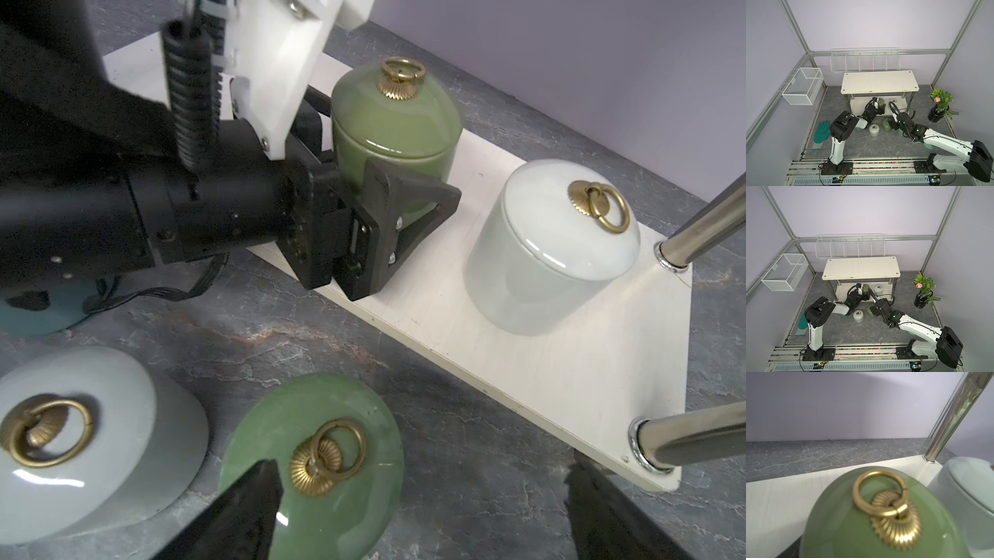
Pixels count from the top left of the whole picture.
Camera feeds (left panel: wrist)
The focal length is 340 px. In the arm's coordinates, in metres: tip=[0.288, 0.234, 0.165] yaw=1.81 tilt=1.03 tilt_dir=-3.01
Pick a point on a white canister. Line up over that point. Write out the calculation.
White canister: pixel (554, 243)
Spot straight below the gripper: (395, 494)
Offset right in the picture ≈ 0.064 m
Offset up in the picture ≈ 0.094 m
Picture right, in the arm's axes = (cos(yaw), sin(yaw)) = (cos(1.81), sin(1.81)) = (-0.237, 0.972)
Picture up, in the arm's axes = (-sin(yaw), cos(yaw)) = (-0.972, -0.237)
Move = offset right × picture right + offset up × picture up = 0.064 × (-0.237, 0.972) + 0.094 × (-0.972, -0.237) = (-0.107, 0.040) m
Goal = tip + move = (0.288, 0.234) + (-0.107, 0.040) = (0.181, 0.274) m
Distance to move = √((-0.107)² + 0.040²) = 0.114 m
Already lined up (within 0.02 m)? 0.114 ≥ 0.02, so no
